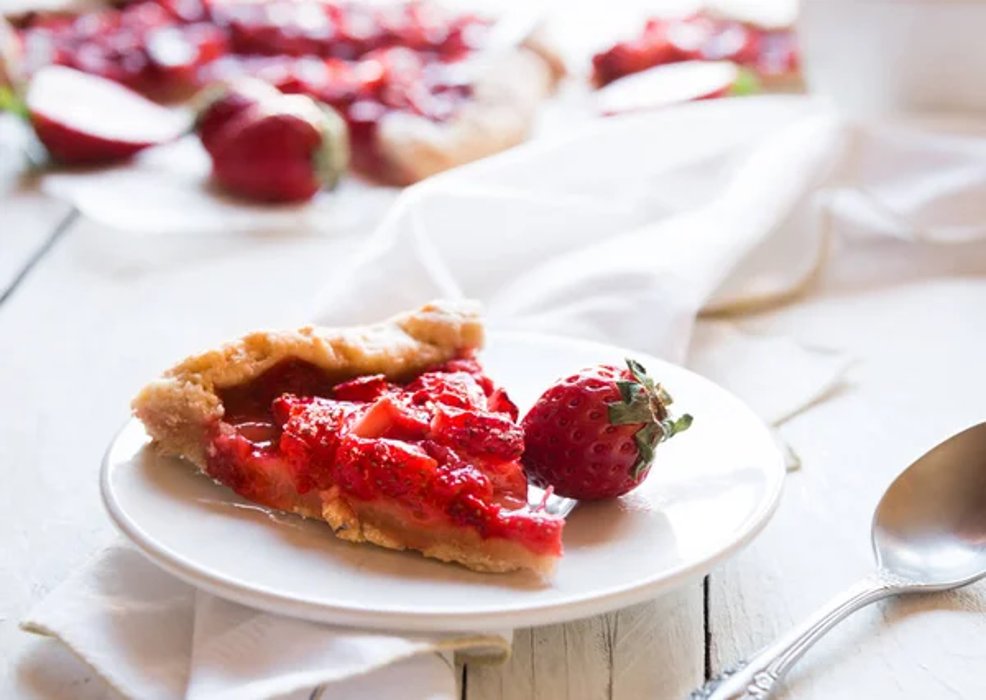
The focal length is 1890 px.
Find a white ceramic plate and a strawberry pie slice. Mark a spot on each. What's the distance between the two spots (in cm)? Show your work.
White ceramic plate: at (442, 595), depth ≈ 40.2 cm
Strawberry pie slice: at (363, 434), depth ≈ 43.5 cm
Gap across the image ≈ 3.8 cm
Depth gap = 43.5 - 40.2 = 3.3 cm
Total distance = √(gap across the image² + depth gap²) = √(3.8² + 3.3²) = 5.0 cm
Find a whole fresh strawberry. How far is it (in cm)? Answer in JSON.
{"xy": [598, 431], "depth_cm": 42.9}
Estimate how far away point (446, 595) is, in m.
0.402
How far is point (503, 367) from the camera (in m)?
0.502
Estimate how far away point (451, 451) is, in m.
0.427
